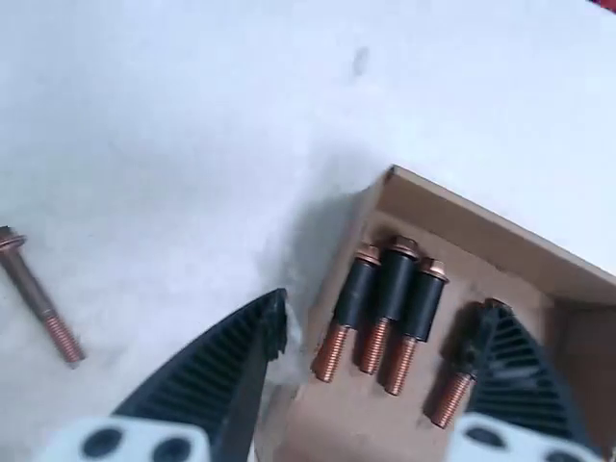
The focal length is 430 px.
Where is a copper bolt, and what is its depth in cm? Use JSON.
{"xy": [458, 384], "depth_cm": 23.7}
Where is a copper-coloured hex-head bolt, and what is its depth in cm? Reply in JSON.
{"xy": [37, 300], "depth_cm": 20.6}
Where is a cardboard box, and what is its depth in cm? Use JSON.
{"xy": [345, 419], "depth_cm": 23.0}
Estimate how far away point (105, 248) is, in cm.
22.1
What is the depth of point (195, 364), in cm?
9.6
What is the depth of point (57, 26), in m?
0.234
